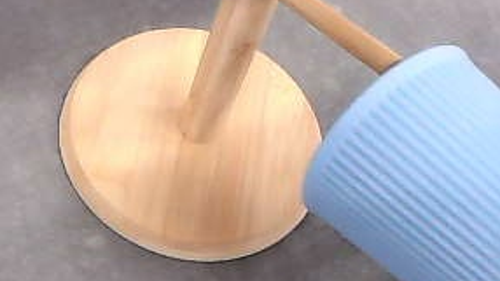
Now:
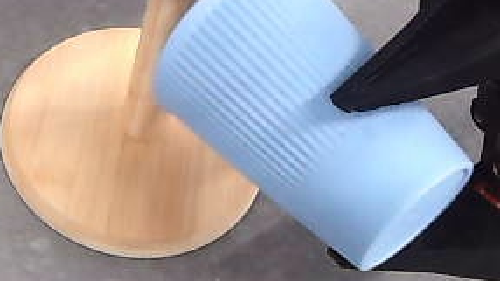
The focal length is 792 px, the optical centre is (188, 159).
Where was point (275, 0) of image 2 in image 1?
moved
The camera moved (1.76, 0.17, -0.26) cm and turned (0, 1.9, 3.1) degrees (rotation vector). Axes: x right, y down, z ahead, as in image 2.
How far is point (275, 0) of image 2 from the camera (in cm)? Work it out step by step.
In image 1: it moved, so can't triangulate
Depth ≈ 28.4 cm
